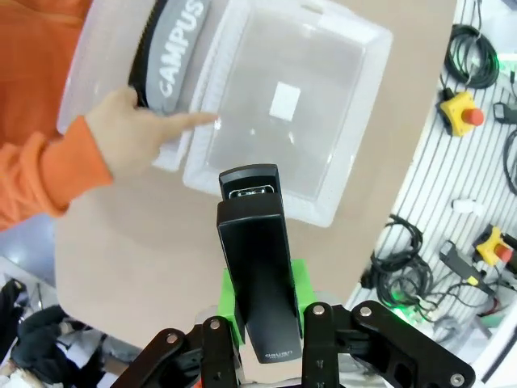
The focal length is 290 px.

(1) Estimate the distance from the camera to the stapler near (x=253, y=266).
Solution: 5 in
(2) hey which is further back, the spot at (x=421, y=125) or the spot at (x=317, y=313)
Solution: the spot at (x=421, y=125)
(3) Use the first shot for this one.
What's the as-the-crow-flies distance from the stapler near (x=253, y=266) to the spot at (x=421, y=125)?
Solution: 17 in
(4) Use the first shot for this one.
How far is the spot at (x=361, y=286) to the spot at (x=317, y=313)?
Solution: 24 in
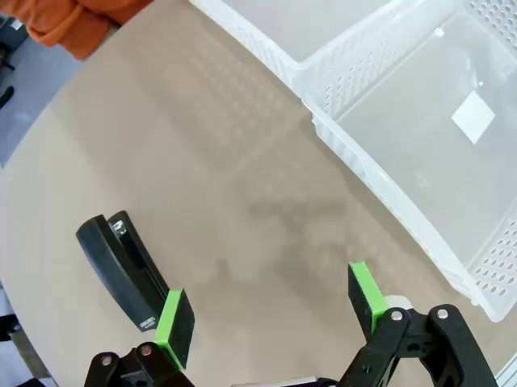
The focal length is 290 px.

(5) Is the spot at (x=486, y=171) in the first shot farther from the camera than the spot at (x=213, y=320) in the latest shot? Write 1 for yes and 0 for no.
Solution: 1
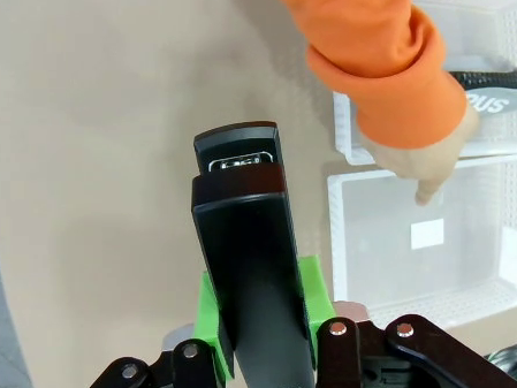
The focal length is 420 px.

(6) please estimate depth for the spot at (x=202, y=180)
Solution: 5 in
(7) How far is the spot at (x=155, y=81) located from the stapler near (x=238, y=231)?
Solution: 15 in
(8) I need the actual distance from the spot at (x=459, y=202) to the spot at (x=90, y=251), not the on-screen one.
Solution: 19 in
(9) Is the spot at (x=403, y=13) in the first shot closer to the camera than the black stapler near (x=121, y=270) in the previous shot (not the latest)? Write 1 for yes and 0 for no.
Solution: 0
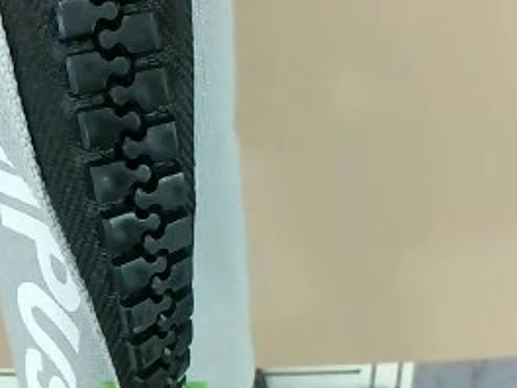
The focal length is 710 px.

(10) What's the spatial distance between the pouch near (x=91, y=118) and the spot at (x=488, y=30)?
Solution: 19 in
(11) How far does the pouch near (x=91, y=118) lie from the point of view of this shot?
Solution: 4 in
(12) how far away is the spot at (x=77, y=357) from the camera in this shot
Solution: 5 in
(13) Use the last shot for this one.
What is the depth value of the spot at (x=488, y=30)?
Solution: 20 in
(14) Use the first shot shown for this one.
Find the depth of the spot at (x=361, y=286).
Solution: 26 in
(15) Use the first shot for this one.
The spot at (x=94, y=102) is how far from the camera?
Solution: 17 in
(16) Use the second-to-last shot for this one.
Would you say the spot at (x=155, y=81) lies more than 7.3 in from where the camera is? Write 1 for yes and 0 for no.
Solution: 1
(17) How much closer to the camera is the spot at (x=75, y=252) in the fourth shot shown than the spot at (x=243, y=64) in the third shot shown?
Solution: 15 in
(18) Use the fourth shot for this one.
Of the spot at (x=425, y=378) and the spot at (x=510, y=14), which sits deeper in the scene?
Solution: the spot at (x=425, y=378)
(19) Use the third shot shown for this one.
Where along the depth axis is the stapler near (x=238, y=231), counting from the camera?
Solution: 5 in
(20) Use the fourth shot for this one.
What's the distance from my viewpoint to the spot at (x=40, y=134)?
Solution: 4 in
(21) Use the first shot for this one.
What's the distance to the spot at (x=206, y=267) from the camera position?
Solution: 20 in
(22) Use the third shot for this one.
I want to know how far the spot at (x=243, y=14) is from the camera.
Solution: 18 in
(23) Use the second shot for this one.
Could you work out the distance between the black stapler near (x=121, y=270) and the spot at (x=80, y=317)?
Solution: 5 in
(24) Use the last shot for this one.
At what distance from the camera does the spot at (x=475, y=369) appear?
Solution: 64 in
